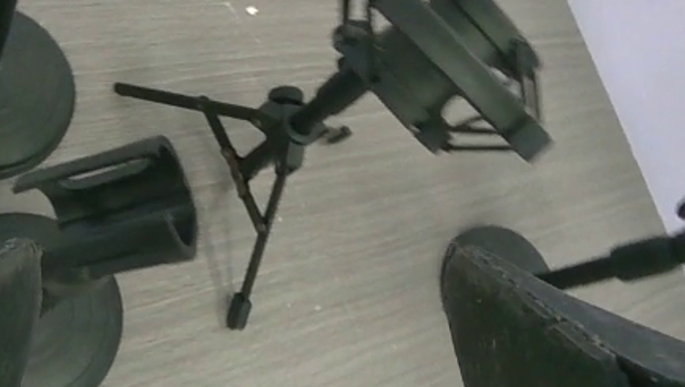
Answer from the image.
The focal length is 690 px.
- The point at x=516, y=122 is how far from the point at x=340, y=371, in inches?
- Best guess: 11.7 in.
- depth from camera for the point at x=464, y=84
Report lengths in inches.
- I'd estimate 7.4 in.
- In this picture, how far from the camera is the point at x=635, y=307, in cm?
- Approximately 64.3 cm.
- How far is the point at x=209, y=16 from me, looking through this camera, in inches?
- The point at x=209, y=16 sits about 19.0 in away.
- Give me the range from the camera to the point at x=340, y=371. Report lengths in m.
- That's 0.452 m.
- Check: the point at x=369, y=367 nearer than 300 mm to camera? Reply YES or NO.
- NO
